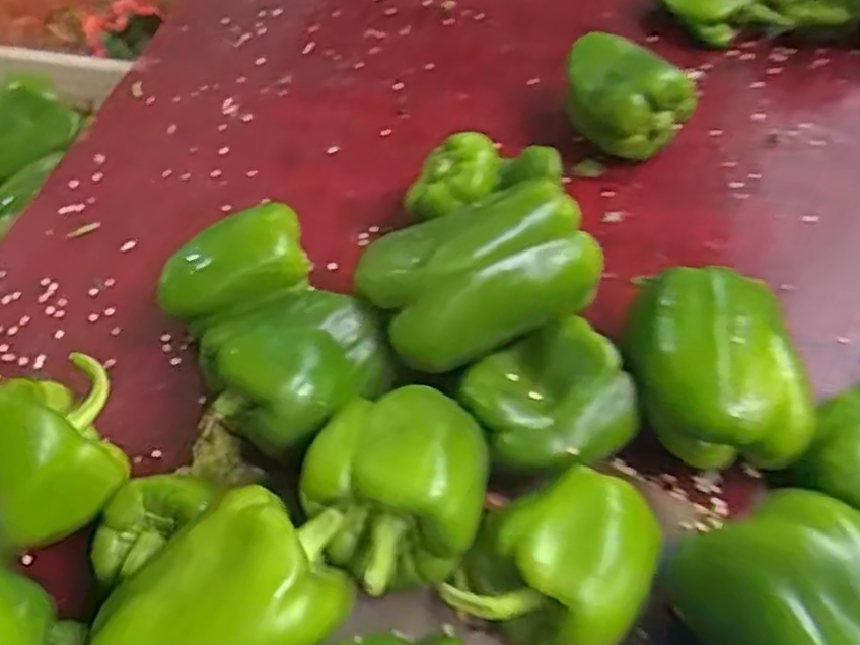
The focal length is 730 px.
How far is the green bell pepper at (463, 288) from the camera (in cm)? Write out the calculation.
Endpoints: (388, 339), (598, 243)
Actual size ≈ 12.2 cm
Apparent size = sqrt((598 - 388)^2 + (339 - 243)^2) = 231 px
Depth = focal length * actual size / apparent size = 730 * 12.2 / 231 = 38.6 cm
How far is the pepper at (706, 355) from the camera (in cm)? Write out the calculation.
Endpoints: (717, 265), (717, 469)
Actual size ≈ 10.5 cm
Apparent size = 469 - 265 = 204 px
Depth = focal length * actual size / apparent size = 730 * 10.5 / 204 = 37.6 cm
